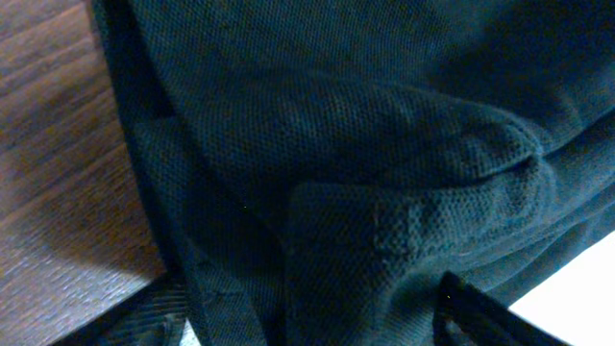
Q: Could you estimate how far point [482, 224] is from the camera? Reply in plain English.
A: Around 76 millimetres.
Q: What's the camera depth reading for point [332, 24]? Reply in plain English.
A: I'd say 93 millimetres.
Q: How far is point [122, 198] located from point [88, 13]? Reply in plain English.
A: Roughly 47 millimetres in a straight line.
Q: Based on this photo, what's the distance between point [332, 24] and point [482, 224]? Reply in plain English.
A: Just about 69 millimetres.
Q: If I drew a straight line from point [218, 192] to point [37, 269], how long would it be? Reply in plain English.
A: 54 millimetres
